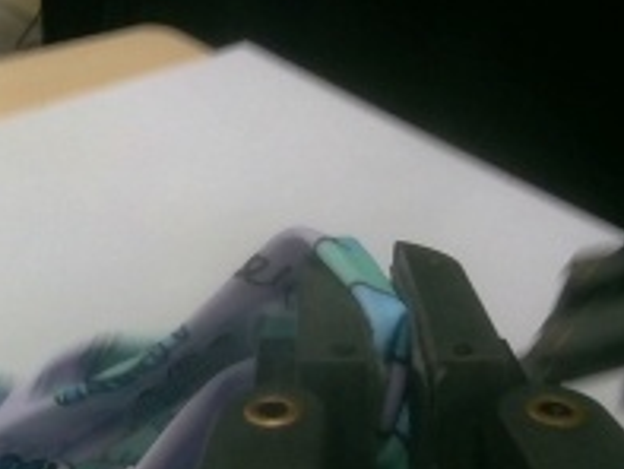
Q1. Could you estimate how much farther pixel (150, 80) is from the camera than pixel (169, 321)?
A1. 18.2 cm.

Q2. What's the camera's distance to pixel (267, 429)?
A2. 6.7 cm.

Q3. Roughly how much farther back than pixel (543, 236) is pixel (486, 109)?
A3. 66.4 cm.

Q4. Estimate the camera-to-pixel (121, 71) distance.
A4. 54.8 cm.

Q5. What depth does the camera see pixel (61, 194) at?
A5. 37.4 cm.

